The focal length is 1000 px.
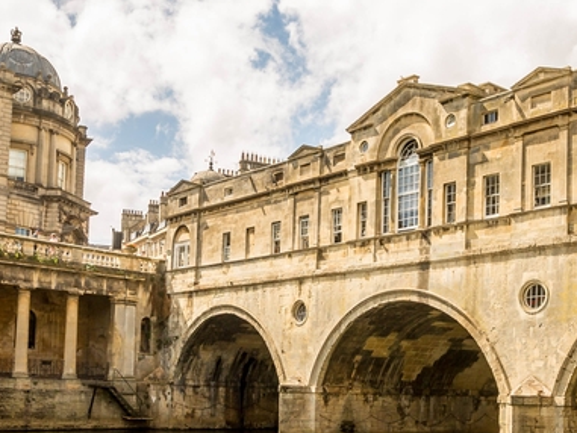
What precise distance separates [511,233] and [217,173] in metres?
38.0

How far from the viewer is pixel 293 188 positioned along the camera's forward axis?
32636 mm

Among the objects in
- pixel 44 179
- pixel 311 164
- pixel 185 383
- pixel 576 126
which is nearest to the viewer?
pixel 576 126

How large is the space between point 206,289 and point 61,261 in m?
5.45

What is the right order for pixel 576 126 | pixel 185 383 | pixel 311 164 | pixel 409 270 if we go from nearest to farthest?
1. pixel 576 126
2. pixel 409 270
3. pixel 311 164
4. pixel 185 383

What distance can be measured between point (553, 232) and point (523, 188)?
156cm

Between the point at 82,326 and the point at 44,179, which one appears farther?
the point at 44,179

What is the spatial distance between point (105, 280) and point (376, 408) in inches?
464

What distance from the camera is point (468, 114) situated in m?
25.9

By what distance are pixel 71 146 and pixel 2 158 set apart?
5499 mm

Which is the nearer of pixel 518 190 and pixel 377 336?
pixel 518 190

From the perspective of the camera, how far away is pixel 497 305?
24322 millimetres

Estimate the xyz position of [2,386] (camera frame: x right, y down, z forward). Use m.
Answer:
(-9.39, 5.56, 33.87)

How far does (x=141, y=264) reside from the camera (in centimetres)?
3923

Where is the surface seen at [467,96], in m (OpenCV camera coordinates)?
(4.74, -3.19, 26.17)

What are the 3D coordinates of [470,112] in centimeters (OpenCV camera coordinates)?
(477, -272, 2589)

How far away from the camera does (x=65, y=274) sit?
36815mm

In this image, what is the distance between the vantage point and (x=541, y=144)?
940 inches

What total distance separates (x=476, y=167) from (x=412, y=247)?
2998 mm

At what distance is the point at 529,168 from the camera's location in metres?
24.2

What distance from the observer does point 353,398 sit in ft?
102

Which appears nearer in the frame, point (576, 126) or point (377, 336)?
point (576, 126)

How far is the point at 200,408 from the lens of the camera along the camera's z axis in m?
38.1
